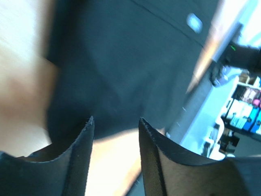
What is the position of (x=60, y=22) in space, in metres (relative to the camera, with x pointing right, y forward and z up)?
(-0.048, 0.118, 0.052)

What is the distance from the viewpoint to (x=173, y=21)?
0.208 m

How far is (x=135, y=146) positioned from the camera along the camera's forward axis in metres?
0.282

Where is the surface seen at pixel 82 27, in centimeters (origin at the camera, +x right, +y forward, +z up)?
(-3.5, 12.4, 5.1)

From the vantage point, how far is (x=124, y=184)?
11.86 inches

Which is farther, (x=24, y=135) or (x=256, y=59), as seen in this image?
(x=256, y=59)

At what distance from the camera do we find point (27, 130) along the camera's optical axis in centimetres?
12.6

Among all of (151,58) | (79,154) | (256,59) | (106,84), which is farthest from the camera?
(256,59)

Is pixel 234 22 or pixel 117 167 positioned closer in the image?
pixel 117 167

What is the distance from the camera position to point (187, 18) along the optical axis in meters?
0.231

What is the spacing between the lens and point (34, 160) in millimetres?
61

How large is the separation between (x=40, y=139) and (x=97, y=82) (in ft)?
0.216

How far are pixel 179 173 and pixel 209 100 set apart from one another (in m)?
0.596

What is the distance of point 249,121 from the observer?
390.6 centimetres

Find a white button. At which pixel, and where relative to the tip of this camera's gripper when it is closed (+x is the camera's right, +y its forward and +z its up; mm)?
(194, 21), offset (100, 100, 125)

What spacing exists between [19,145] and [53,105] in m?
0.038

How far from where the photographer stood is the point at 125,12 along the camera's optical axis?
14.9cm

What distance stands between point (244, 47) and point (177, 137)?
0.298 m
